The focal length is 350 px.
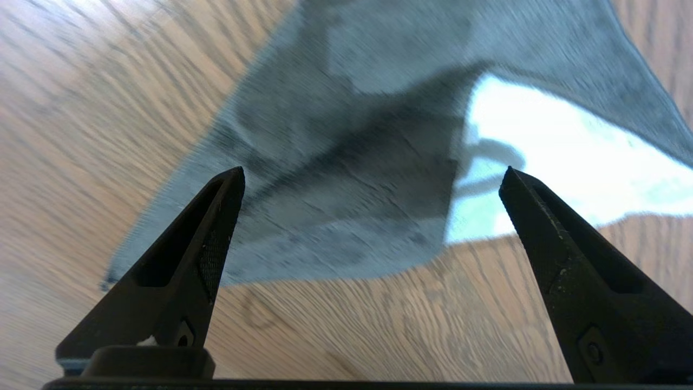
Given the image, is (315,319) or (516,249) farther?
(315,319)

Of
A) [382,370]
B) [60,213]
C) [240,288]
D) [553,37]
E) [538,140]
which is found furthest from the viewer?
[382,370]

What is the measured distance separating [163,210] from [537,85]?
0.194m

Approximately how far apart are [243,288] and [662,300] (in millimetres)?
219

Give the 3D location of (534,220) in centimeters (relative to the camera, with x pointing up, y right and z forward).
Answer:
(-0.9, 5.8, 10.3)

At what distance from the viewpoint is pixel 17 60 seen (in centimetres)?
14.4

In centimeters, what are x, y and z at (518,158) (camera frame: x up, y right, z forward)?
(1.6, 8.6, 16.7)

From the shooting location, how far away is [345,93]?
147 mm

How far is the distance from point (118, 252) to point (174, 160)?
0.280ft

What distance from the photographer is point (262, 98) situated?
150 mm

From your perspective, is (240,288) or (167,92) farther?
(240,288)

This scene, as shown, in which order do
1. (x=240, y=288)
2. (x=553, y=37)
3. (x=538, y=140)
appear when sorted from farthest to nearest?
(x=240, y=288), (x=538, y=140), (x=553, y=37)

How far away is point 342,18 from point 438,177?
8.7 cm

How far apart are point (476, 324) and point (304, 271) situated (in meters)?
0.152

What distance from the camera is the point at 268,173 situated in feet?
0.562

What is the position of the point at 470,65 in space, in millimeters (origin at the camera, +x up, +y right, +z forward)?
(51, 53, 141)

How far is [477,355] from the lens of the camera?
0.299m

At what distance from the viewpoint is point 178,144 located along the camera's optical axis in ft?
0.548

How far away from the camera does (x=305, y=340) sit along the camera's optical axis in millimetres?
280

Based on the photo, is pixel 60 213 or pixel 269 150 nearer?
pixel 269 150

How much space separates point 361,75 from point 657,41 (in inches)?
4.93

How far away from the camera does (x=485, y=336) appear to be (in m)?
0.280

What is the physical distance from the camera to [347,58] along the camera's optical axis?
13.9cm
